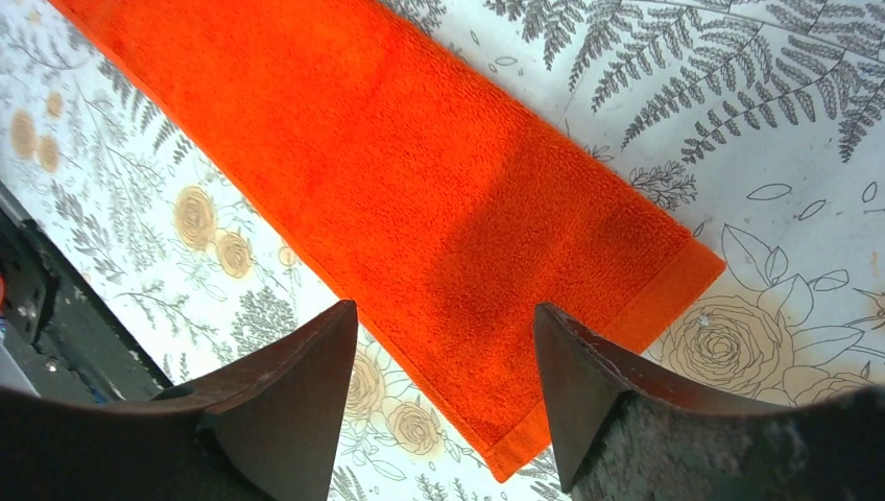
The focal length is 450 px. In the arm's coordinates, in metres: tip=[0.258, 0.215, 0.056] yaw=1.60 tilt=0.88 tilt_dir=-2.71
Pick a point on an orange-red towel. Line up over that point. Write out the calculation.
Orange-red towel: pixel (456, 218)
Where the gripper would land: (495, 286)
Offset right in the image ≈ -0.017 m
Offset up in the image ≈ 0.030 m
Image right, in the arm's axes = (cos(yaw), sin(yaw)) = (cos(1.60), sin(1.60)) = (-0.029, 1.000)
Image up, in the arm's axes = (-sin(yaw), cos(yaw)) = (-1.000, -0.029)
Move = offset right × image right + offset up × image up = -0.017 × (-0.029, 1.000) + 0.030 × (-1.000, -0.029) = (-0.030, -0.018) m
New position = tip + move = (0.258, 0.215) + (-0.030, -0.018) = (0.228, 0.197) m
Distance to move = √((-0.030)² + (-0.018)²) = 0.035 m
Already lined up (within 0.02 m)? 0.035 ≥ 0.02, so no
